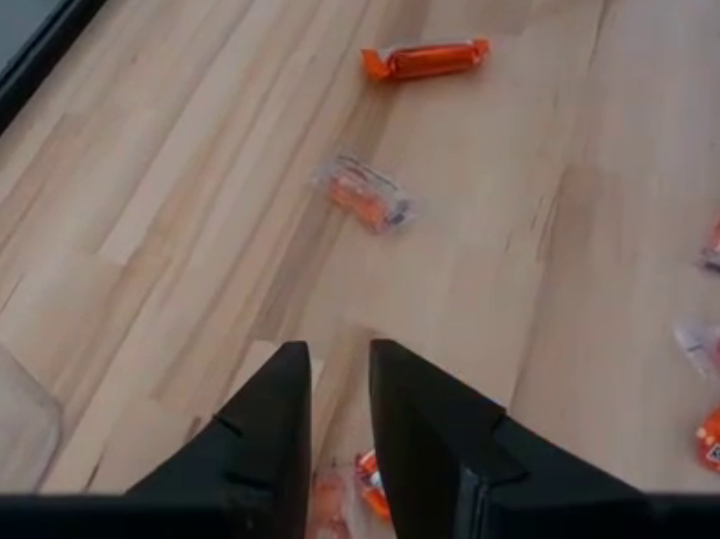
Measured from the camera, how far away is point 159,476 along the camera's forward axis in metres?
0.06

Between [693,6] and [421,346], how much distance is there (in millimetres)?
313

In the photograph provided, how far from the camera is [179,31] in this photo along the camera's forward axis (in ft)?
1.48

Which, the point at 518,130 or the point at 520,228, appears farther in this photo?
the point at 518,130

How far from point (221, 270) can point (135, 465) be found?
118mm

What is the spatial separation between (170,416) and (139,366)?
35 millimetres

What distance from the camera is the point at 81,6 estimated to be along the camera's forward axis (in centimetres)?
45.8

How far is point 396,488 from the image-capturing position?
0.09 metres

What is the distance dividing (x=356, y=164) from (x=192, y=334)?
0.15m

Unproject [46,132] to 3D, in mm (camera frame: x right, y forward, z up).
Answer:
(-231, 406, 102)

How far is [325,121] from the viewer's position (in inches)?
15.60

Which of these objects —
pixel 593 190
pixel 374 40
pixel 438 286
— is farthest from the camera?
pixel 374 40

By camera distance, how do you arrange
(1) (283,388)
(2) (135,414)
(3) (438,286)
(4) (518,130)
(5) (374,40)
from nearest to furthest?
(1) (283,388) < (2) (135,414) < (3) (438,286) < (4) (518,130) < (5) (374,40)

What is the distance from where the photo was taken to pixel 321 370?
310mm

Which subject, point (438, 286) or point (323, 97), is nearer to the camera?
point (438, 286)

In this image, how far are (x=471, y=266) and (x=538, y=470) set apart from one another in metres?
0.28

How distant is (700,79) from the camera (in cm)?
39.7

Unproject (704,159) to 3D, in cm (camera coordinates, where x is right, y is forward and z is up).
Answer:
(19.5, 36.6, 6.3)

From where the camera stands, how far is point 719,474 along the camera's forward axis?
28.1 cm

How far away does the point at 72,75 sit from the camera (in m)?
0.43

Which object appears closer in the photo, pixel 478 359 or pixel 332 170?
pixel 478 359

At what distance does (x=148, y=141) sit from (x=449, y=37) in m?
0.23

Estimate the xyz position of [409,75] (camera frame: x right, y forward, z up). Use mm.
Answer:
(32, 405, 131)
